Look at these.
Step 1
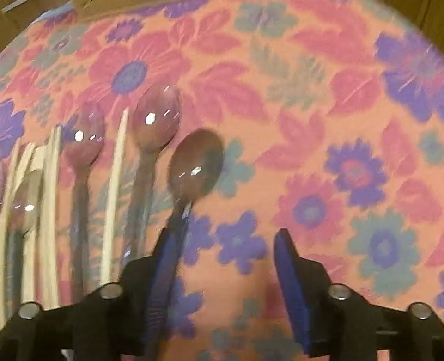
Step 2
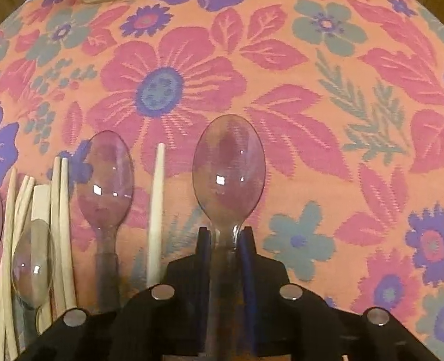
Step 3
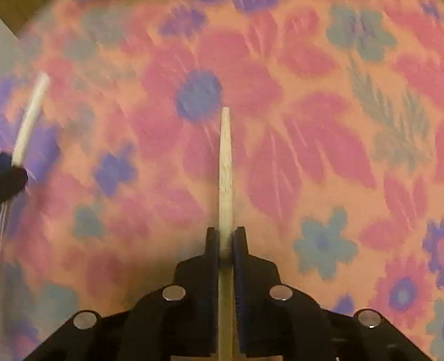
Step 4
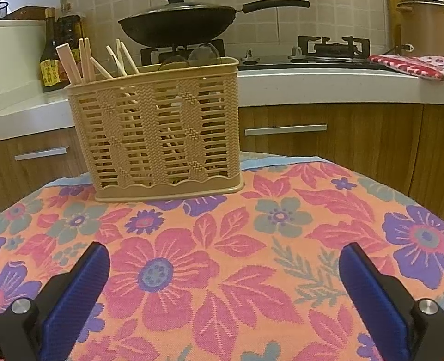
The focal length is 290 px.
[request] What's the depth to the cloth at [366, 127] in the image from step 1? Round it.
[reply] 17 centimeters
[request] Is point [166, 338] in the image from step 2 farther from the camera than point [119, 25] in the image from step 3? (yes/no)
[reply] no
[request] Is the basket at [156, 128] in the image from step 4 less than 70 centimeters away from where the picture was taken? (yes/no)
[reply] yes
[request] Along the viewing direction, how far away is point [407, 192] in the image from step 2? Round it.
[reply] 13 centimeters
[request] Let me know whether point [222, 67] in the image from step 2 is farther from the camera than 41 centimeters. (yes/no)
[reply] no
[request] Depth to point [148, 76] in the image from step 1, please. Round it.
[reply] 21 centimeters
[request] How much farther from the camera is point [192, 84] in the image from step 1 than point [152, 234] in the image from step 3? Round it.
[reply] 5 centimeters
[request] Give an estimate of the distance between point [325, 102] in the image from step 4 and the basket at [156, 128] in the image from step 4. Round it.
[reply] 29 centimeters
